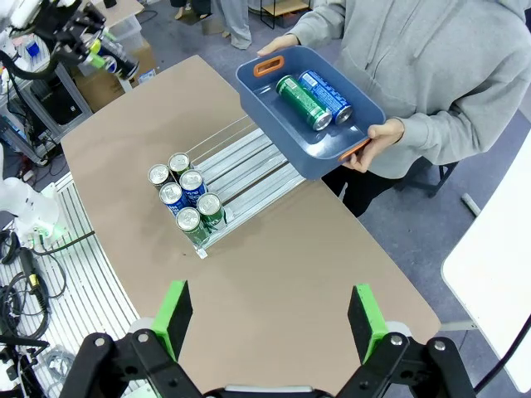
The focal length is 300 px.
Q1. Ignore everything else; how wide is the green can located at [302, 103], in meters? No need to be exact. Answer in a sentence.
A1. The width across the green can located at [302, 103] works out to 0.04 meters.

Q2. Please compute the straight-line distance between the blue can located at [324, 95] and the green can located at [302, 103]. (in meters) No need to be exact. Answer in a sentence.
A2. The direct distance between the blue can located at [324, 95] and the green can located at [302, 103] works out to 0.05 meters.

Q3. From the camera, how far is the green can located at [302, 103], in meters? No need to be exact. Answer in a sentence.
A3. From the viewpoint of this photo, the green can located at [302, 103] is 0.60 meters away.

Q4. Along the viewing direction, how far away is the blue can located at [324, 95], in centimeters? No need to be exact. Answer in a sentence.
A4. Relative to the camera, the blue can located at [324, 95] sits at a depth of 59 centimeters.

